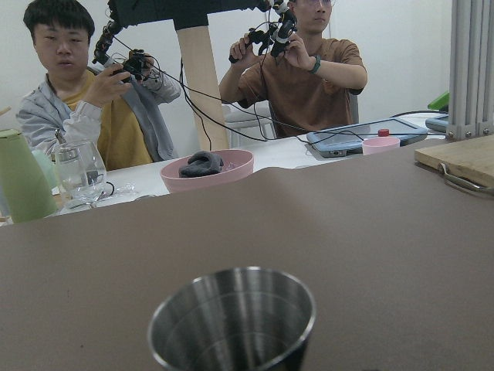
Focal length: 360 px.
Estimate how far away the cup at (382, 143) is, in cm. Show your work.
True size ≈ 8.1 cm
Opposite edges: (362, 147), (399, 140)
Size in pixels = √((399 − 362)² + (147 − 140)²) = 38 px
Depth = focal length × true size ÷ size in pixels = 360 × 8.1 ÷ 38 = 76.7 cm
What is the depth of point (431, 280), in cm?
28.0
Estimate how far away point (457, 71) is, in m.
0.562
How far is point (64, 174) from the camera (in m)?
0.623
